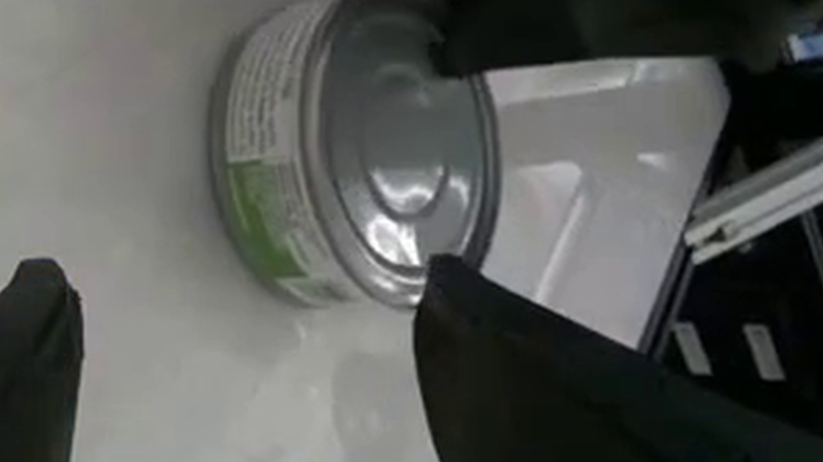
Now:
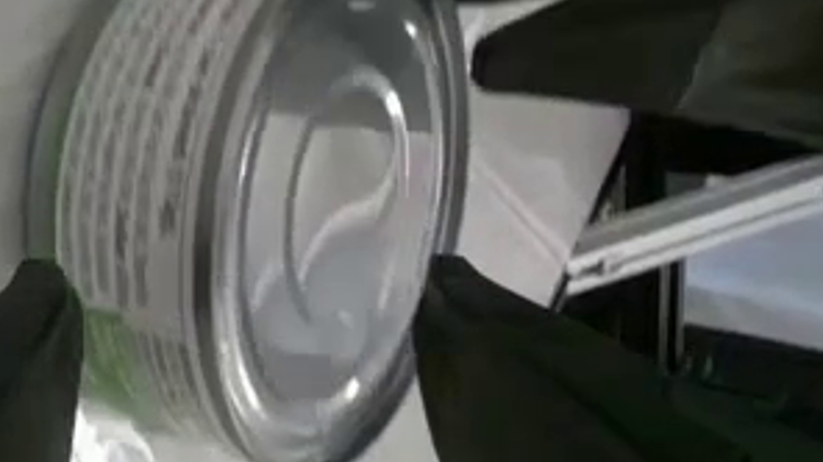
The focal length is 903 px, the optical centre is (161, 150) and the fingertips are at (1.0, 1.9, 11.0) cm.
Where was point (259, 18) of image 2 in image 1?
[312, 46]
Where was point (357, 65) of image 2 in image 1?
[386, 61]
